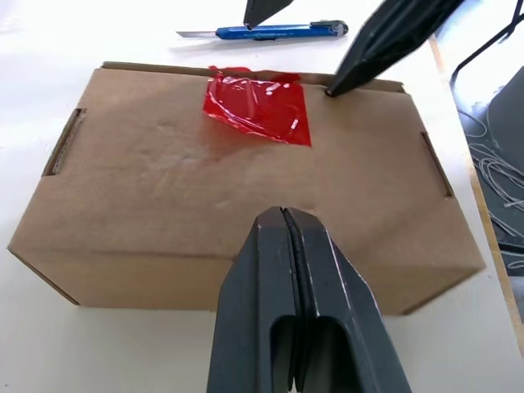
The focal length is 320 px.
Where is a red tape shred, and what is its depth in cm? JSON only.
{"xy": [264, 108], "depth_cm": 13.9}
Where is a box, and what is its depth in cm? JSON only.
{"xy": [151, 192], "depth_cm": 11.1}
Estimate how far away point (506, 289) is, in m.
0.155
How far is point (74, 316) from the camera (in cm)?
13.3
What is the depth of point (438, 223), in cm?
11.8
